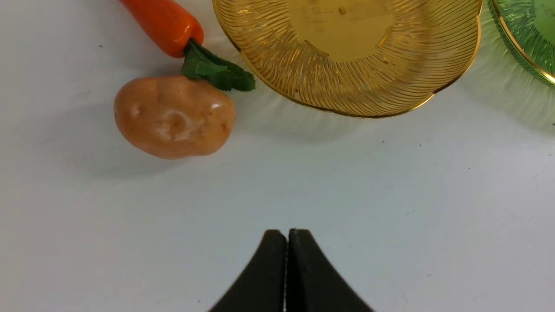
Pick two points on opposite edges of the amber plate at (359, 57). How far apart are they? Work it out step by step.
Actual size ≈ 20.3 cm
Edge pixels: (244, 58), (473, 58)
Apparent size = 473 - 244 = 229 px
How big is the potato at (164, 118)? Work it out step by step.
Actual size ≈ 9.0 cm
Edge pixels: (116, 121), (235, 114)
Apparent size = sqrt((235 - 116)^2 + (121 - 114)^2) = 119 px
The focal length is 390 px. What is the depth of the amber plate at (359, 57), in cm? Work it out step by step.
Distance from the camera = focal length * actual size / apparent size = 390 * 20.3 / 229 = 34.6 cm
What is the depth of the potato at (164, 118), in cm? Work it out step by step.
Distance from the camera = focal length * actual size / apparent size = 390 * 9.0 / 119 = 29.5 cm
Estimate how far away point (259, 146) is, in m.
0.35
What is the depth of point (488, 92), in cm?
39.0
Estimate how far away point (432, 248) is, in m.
0.35
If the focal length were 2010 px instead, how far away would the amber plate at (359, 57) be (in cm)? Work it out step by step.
Distance from the camera = focal length * actual size / apparent size = 2010 * 20.3 / 229 = 178.2 cm
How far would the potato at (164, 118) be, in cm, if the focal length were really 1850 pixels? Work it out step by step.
Distance from the camera = focal length * actual size / apparent size = 1850 * 9.0 / 119 = 139.9 cm
